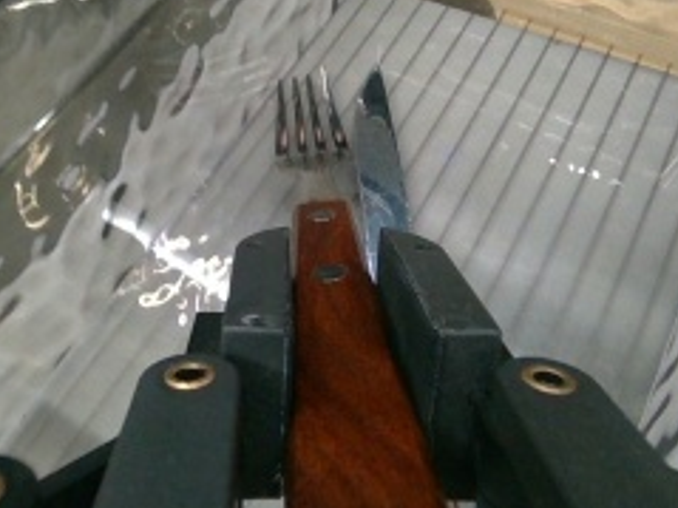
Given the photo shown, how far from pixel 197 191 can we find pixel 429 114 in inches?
3.39

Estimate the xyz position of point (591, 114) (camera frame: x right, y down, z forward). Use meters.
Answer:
(0.087, -0.048, 0.222)

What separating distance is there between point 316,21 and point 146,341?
0.139 metres

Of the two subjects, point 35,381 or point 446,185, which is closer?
point 35,381

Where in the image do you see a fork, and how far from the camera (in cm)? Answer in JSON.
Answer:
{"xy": [313, 129], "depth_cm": 21.6}

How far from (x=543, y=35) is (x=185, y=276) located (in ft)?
0.524

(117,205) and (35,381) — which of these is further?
(117,205)

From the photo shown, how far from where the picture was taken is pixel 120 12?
0.184m

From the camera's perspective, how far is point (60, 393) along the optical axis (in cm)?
17.6

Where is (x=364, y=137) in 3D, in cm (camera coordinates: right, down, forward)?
(0.8, -4.0, 21.0)

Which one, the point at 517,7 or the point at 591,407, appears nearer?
the point at 591,407

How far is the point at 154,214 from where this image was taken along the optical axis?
200 millimetres

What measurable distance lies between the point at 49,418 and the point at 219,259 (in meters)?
0.069

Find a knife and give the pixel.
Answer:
[375, 177]

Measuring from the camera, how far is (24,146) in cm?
17.0

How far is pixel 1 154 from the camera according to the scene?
0.164m

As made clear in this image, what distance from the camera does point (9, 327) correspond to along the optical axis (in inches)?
7.20

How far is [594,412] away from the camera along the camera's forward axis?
0.067m

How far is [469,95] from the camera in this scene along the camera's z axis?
225 millimetres
